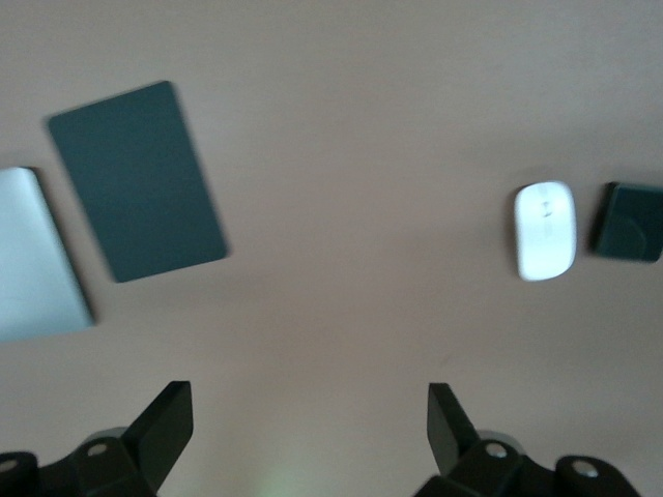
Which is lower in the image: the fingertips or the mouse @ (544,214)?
the fingertips
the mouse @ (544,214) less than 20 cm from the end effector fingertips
no
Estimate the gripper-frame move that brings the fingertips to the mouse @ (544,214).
23.4 cm right, 8.0 cm up, 27.1 cm forward
